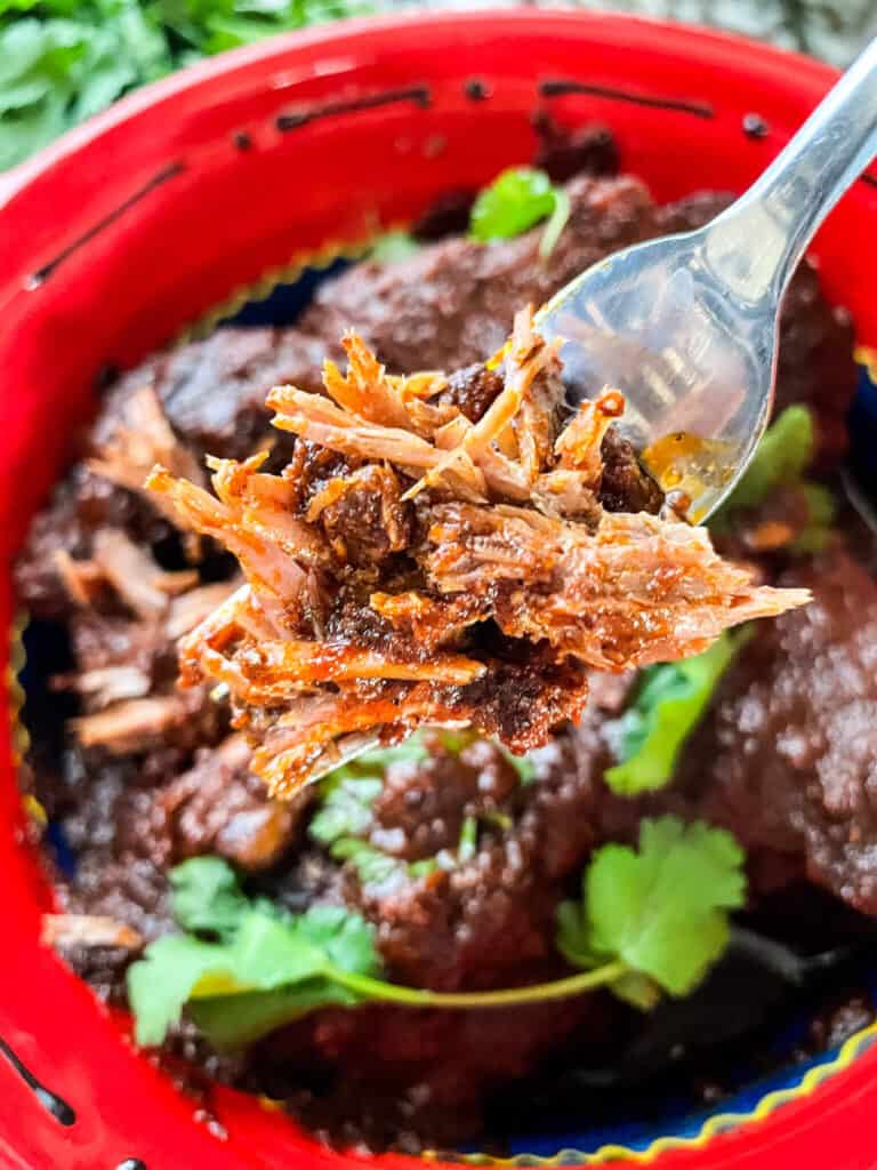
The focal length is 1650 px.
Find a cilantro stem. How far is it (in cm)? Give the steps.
Location: (480, 996)
Opposite edges: (328, 976), (629, 971)
Span in the image = sqrt((629 - 328)^2 + (976 - 971)^2) = 301 px
Actual span: about 4.9 cm
Depth = focal length * actual span / span in the image = 1650 * 4.9 / 301 = 26.9 cm
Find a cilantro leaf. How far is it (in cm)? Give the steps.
Location: (656, 906)
Opposite edges: (570, 960), (740, 849)
Span in the image = sqrt((740 - 570)^2 + (960 - 849)^2) = 203 px
Actual span: about 3.3 cm
Depth = focal length * actual span / span in the image = 1650 * 3.3 / 203 = 26.8 cm
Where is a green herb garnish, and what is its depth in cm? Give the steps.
Location: (343, 967)
Opposite edges: (128, 985), (740, 900)
Span in the image = sqrt((740 - 128)^2 + (985 - 900)^2) = 618 px
Actual span: about 9.9 cm
Depth = focal length * actual span / span in the image = 1650 * 9.9 / 618 = 26.4 cm
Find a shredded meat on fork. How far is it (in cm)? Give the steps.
Location: (439, 565)
Opposite edges: (182, 643), (804, 592)
Span in the image = sqrt((804 - 182)^2 + (643 - 592)^2) = 624 px
Actual span: about 8.0 cm
Depth = focal length * actual span / span in the image = 1650 * 8.0 / 624 = 21.2 cm
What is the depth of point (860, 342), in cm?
29.9
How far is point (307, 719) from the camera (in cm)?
21.9
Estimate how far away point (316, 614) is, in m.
0.217
